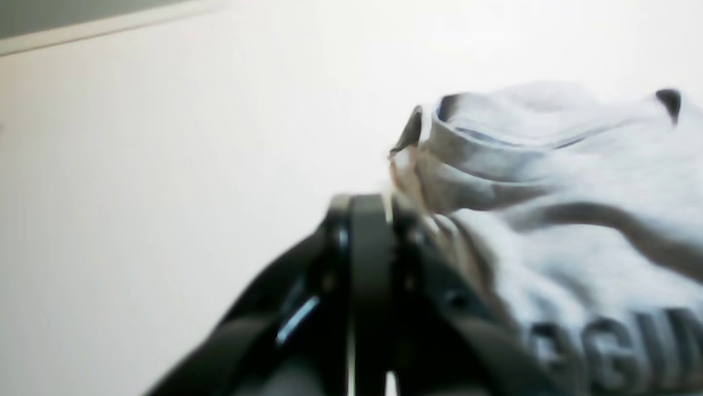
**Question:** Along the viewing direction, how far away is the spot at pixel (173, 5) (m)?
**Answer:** 0.664

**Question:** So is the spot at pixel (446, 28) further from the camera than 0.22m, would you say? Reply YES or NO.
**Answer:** YES.

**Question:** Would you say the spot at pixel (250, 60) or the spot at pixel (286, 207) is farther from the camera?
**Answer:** spot at pixel (250, 60)

